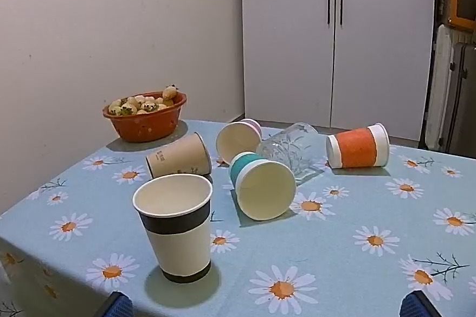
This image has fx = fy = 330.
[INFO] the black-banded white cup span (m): 0.11
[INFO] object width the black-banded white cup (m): 0.06
